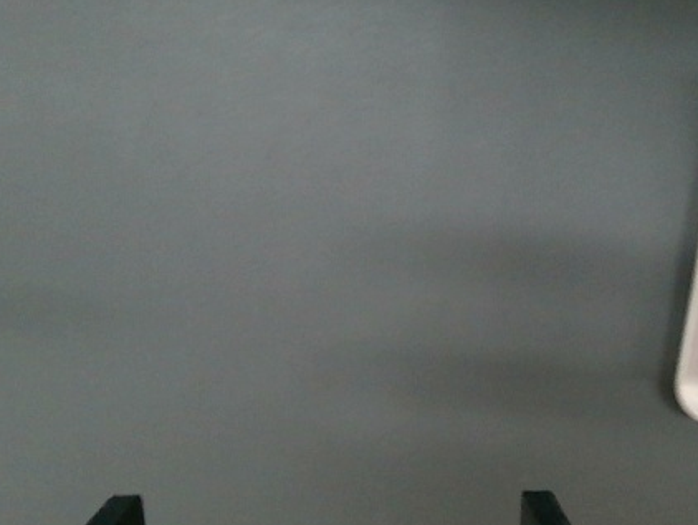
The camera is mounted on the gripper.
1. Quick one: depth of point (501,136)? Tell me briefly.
That's 442 mm.
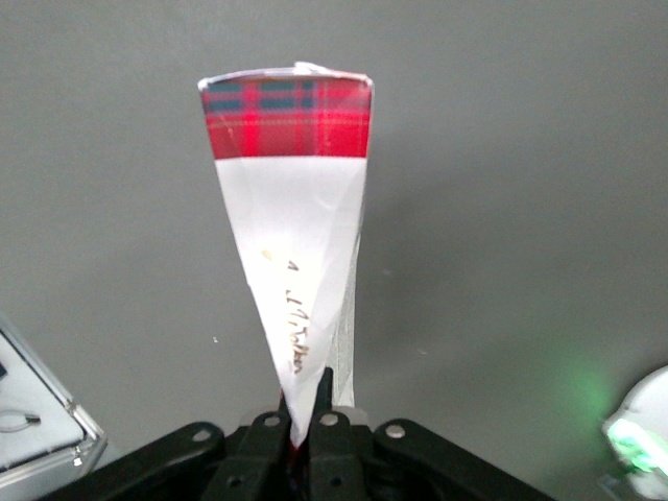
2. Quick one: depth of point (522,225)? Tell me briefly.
That's 425 mm.
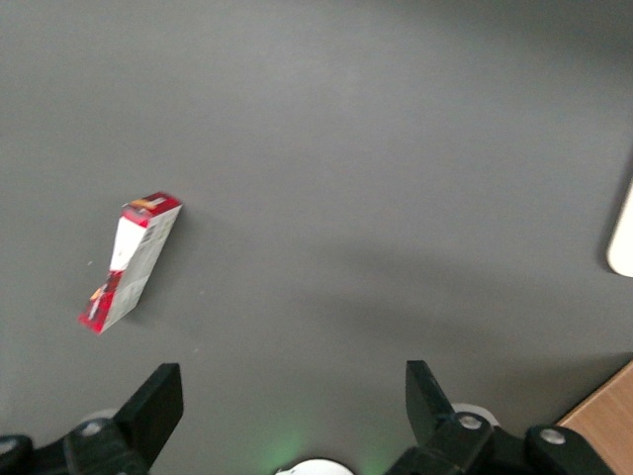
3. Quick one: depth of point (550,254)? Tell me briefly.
That's 563 mm.
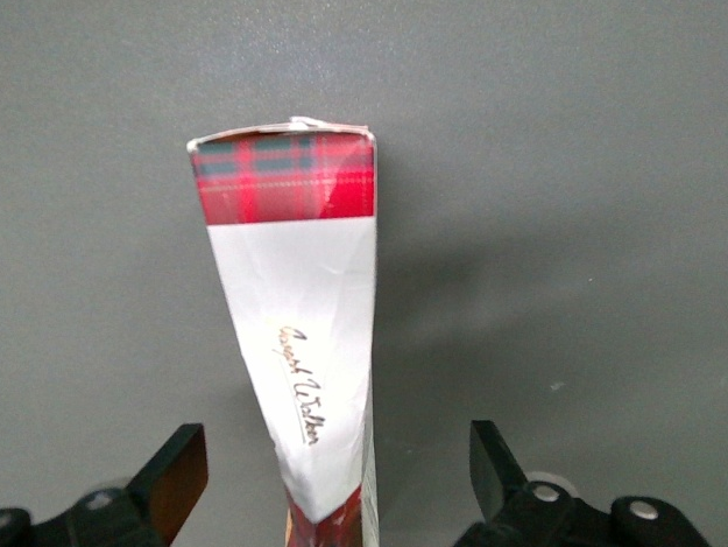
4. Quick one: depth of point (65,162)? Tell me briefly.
That's 205 mm.
